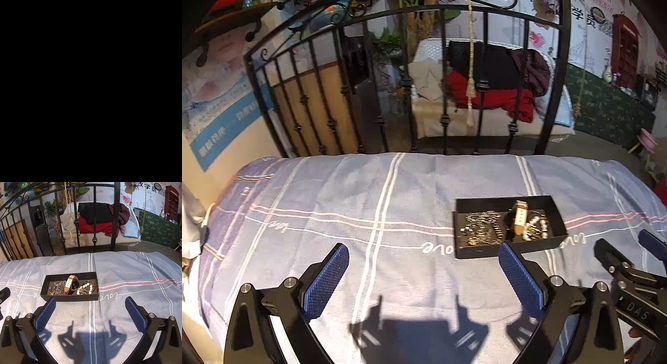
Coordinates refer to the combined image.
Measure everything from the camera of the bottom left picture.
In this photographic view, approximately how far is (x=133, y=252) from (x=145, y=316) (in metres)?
0.425

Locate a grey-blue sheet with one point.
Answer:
(132, 273)

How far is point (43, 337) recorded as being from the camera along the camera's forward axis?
0.180 metres

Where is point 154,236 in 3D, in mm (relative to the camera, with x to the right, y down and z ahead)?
(1533, -877, 1534)

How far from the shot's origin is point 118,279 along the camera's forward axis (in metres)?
0.319

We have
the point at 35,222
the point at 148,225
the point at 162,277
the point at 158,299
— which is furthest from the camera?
the point at 148,225

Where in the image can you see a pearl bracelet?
(86, 289)

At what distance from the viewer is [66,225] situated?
1063mm

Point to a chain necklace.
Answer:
(57,287)

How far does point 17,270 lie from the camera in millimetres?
368

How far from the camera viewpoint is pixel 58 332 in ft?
0.649

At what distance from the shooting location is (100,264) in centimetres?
38.1

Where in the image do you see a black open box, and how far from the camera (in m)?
[51, 278], 0.323 m

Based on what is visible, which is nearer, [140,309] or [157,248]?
[140,309]

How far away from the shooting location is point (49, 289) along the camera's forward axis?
31.0 centimetres

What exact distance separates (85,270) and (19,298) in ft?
1.080

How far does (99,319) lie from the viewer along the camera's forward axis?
230 mm

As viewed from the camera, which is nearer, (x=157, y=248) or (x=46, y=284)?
(x=46, y=284)

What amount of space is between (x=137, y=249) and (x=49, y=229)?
6.174 feet

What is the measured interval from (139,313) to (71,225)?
50.26 inches

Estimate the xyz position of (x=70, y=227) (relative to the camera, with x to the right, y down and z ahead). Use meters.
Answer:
(-0.288, -0.646, 1.071)
